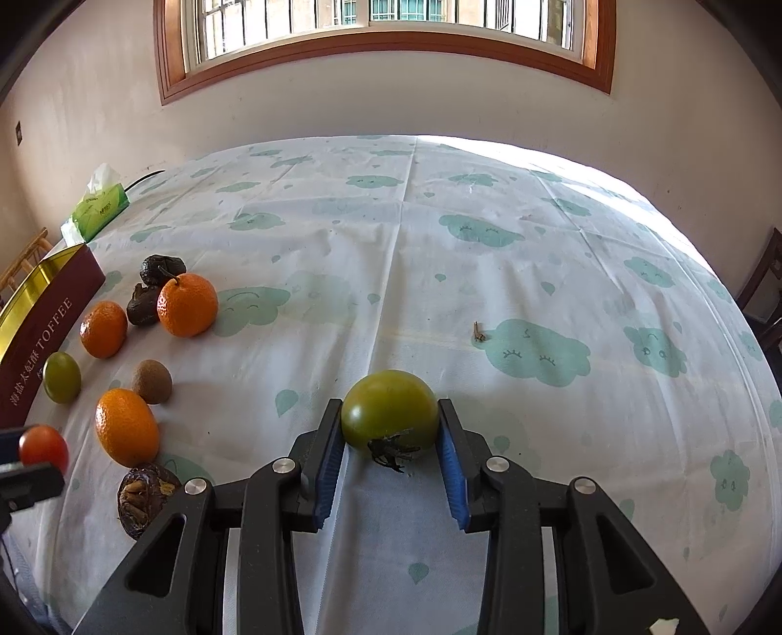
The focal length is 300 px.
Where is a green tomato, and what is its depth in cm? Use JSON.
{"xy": [390, 409], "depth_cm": 9.6}
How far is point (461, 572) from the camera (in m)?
0.08
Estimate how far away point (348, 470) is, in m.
0.11
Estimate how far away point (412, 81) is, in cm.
62.9
